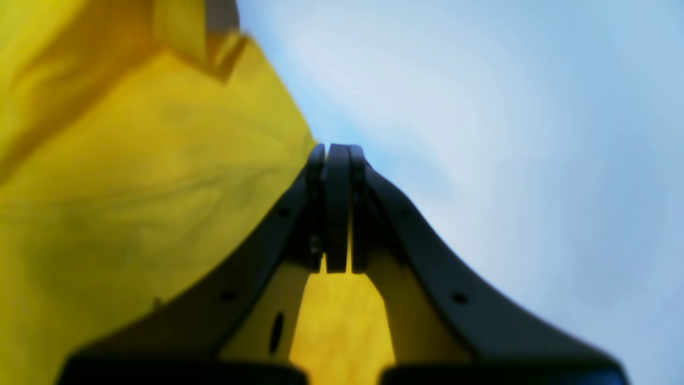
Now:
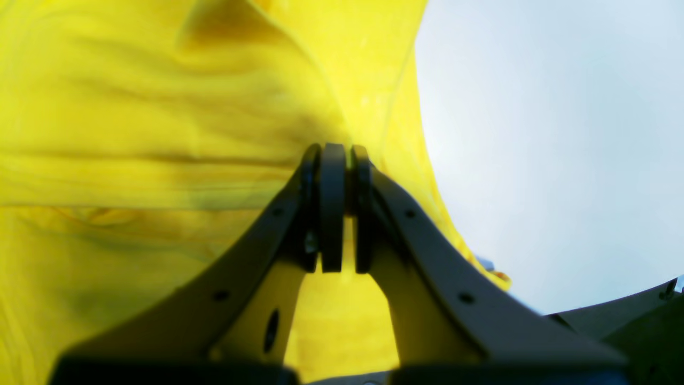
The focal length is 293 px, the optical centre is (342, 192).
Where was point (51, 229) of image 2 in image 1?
out of view
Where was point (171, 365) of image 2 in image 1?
on the gripper
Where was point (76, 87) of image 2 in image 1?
out of view
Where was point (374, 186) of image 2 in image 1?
on the gripper
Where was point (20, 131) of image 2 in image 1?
out of view
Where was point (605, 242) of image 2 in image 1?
out of view
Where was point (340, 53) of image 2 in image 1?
out of view
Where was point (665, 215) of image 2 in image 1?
out of view
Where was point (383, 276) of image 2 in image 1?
on the gripper
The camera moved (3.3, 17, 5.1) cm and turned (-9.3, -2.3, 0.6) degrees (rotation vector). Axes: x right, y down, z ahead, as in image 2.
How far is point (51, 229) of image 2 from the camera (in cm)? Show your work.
Same point in image 1: out of view, so can't triangulate
Estimated depth ≈ 13.1 cm
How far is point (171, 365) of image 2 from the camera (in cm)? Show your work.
Same point in image 1: it moves with the camera, so can't triangulate
Estimated depth ≈ 3.9 cm
